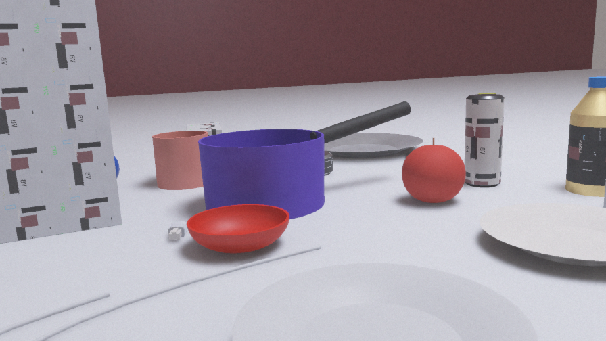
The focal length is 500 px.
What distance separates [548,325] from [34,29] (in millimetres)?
583

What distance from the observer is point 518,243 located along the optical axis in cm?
50.1

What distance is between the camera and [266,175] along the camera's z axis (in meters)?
0.613

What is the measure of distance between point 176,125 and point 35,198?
115.4 centimetres

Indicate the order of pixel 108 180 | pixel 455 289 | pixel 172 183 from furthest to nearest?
pixel 172 183
pixel 108 180
pixel 455 289

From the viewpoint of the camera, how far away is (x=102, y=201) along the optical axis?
0.626m

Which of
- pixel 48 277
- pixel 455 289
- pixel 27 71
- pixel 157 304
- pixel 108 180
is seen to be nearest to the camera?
pixel 455 289

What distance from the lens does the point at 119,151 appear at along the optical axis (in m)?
1.218

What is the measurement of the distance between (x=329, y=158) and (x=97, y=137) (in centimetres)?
39.2

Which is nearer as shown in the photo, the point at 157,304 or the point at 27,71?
the point at 157,304

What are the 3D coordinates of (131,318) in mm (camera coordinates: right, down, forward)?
(-135, 117, 399)

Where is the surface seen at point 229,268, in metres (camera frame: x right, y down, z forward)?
(-0.069, 0.093, 0.477)

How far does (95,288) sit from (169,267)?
2.76 inches

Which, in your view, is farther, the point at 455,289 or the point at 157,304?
the point at 157,304

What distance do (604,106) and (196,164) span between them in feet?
1.935

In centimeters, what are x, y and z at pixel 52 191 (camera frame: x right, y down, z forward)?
(-29.8, 2.5, 60.1)

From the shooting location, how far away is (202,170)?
2.178 feet

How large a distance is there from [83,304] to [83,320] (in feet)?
0.107

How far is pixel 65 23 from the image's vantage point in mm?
576

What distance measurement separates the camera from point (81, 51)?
58.8cm

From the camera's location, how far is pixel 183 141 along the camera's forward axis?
79.7 centimetres

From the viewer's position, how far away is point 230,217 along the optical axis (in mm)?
592

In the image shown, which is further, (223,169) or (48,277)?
(223,169)
